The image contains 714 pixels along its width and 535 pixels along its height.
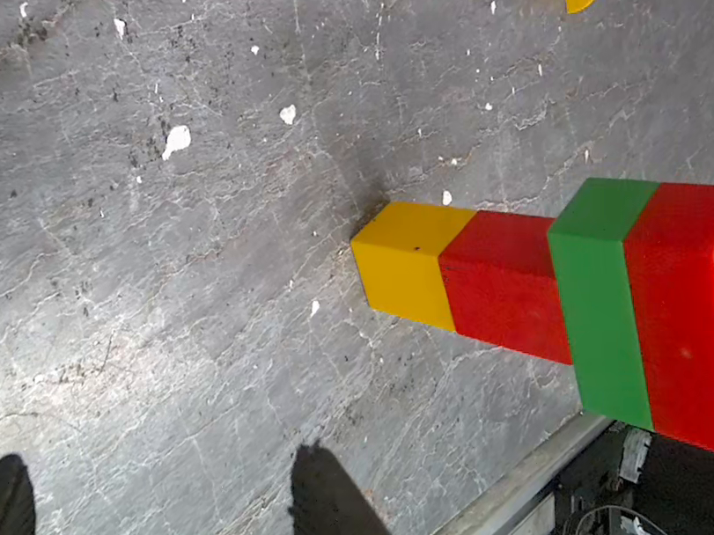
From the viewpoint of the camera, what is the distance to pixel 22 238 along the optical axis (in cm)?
14.3

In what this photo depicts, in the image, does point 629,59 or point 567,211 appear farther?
point 629,59

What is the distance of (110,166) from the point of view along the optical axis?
0.162 meters

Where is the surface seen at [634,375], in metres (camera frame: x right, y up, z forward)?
(0.075, -0.027, 0.215)

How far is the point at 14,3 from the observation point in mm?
130

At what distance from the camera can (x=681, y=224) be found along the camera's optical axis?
19.2cm

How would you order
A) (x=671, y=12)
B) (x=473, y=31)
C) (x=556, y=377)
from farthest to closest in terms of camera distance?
(x=671, y=12) > (x=556, y=377) > (x=473, y=31)

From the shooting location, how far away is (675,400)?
0.212 meters

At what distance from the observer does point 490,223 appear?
0.241 metres

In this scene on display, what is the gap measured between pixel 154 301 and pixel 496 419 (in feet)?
0.772

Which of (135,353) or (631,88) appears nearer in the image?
(135,353)

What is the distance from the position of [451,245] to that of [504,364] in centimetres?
15.1

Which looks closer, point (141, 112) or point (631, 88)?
point (141, 112)

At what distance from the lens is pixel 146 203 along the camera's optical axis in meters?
0.174

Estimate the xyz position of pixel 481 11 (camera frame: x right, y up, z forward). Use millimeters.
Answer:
(59, 120, 313)

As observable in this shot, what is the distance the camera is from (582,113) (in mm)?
419

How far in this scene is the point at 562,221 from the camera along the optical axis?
0.673 ft

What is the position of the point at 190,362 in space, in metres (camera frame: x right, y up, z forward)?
(-0.055, -0.030, 0.198)

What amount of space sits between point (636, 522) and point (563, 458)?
0.085m

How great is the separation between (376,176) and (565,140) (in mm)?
181

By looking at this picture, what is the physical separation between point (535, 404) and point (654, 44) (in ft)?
0.889

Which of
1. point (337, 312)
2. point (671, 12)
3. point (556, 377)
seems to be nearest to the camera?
point (337, 312)
